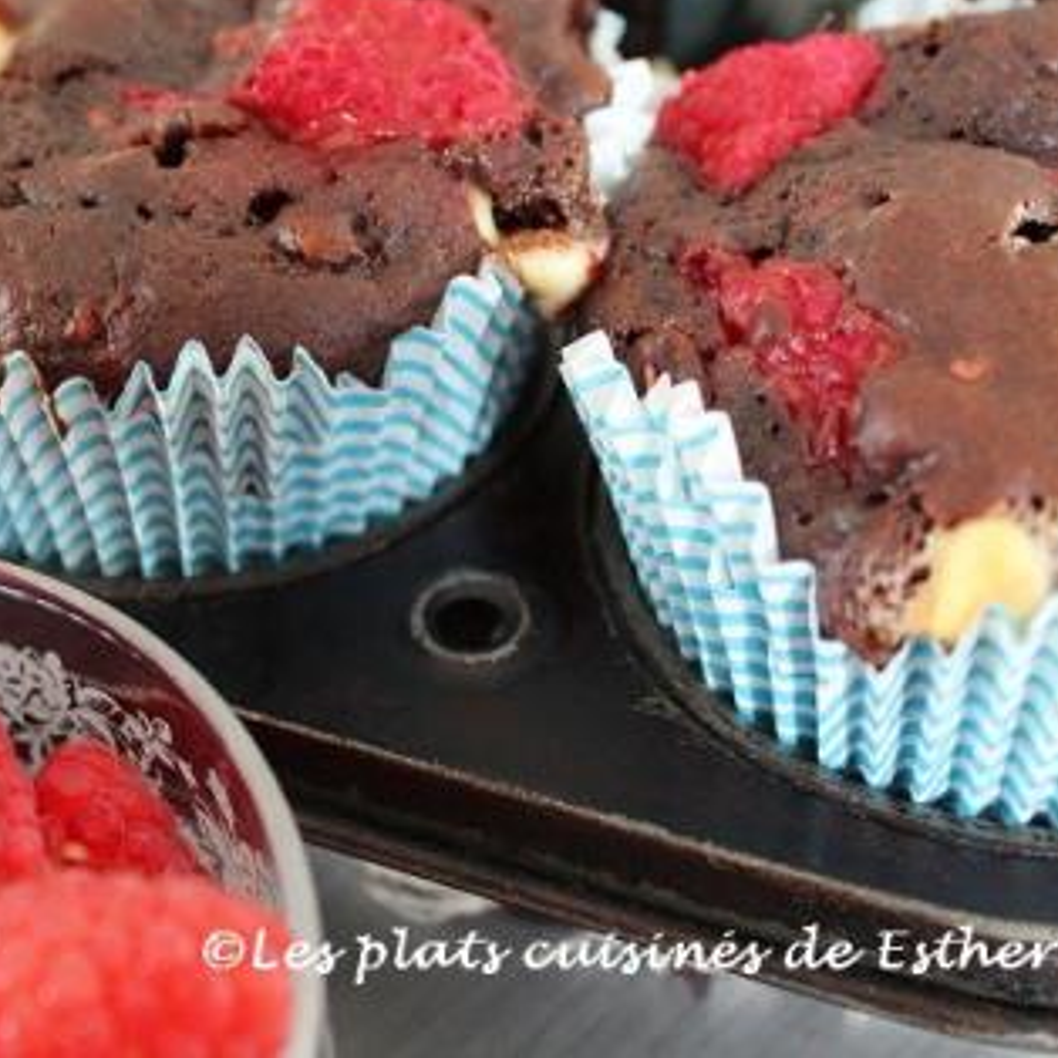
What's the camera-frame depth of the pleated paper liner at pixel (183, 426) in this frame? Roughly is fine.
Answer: 248 mm
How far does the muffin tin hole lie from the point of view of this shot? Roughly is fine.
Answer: 256 mm
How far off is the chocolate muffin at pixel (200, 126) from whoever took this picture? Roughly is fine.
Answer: 255 mm
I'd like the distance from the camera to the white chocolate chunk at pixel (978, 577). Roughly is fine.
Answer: 222 mm
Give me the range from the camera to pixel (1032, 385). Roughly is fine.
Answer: 225 mm
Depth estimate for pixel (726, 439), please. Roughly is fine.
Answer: 228 mm
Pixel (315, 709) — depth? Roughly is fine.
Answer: 246 mm
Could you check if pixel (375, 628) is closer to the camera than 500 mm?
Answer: Yes
